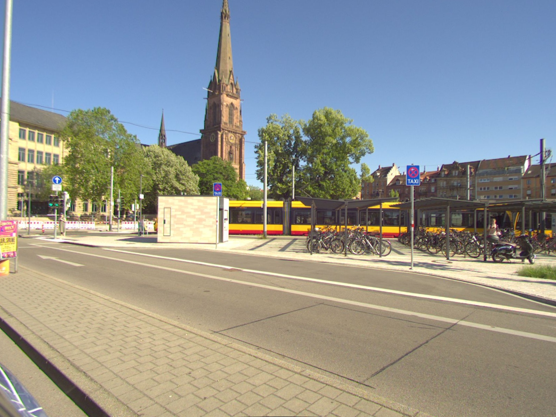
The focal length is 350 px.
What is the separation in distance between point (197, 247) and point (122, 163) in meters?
53.7

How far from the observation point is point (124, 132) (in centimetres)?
6378

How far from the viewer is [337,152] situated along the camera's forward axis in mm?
59285

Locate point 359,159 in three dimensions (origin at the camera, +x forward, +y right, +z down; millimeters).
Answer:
(59265, 13948, -8134)

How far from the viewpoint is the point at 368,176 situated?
6188cm

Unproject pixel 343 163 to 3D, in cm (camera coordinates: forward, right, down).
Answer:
(5789, 1098, -734)

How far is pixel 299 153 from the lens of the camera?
66351 millimetres

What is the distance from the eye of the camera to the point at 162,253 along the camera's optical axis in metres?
16.1

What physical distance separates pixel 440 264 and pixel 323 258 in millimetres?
4513

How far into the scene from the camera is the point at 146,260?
13571 millimetres

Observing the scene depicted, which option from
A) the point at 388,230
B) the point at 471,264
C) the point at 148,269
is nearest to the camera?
the point at 148,269

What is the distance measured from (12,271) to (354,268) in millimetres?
9399

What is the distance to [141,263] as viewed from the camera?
1232cm

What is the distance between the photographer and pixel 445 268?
1160 centimetres

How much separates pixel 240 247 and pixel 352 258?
286 inches

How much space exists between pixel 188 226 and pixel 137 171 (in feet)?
171

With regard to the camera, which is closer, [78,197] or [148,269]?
[148,269]

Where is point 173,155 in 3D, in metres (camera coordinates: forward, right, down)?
(74.32, -22.22, -11.08)

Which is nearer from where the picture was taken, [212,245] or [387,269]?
[387,269]

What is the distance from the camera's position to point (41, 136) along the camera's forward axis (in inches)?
2832

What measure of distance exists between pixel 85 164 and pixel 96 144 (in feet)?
15.4

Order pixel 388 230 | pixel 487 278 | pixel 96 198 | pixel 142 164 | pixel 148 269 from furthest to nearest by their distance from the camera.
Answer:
1. pixel 142 164
2. pixel 96 198
3. pixel 388 230
4. pixel 148 269
5. pixel 487 278

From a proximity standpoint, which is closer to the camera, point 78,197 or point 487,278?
point 487,278
